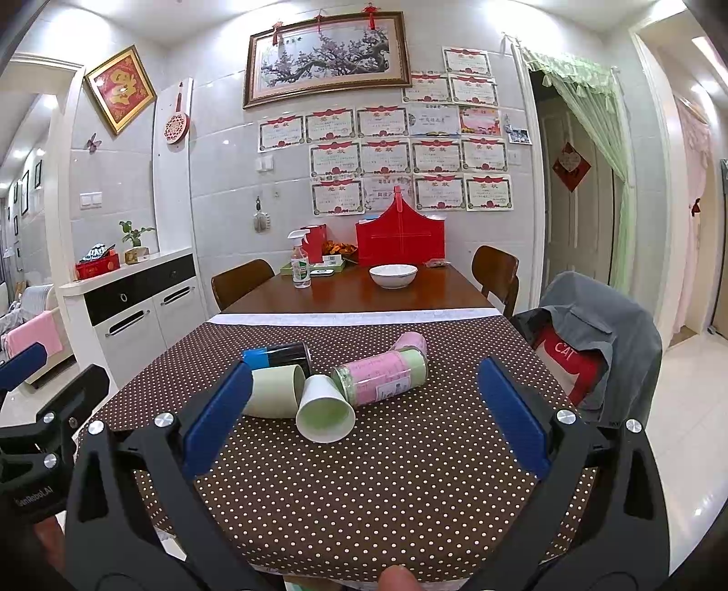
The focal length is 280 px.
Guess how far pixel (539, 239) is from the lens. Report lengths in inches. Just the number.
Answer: 55.5
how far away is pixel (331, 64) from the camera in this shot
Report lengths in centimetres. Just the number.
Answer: 123.1
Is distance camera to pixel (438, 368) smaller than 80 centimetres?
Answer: Yes
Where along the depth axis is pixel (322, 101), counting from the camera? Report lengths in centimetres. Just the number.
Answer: 131.0
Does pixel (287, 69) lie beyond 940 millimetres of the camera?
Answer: Yes
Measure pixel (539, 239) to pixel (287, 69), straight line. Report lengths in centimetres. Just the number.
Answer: 178.7
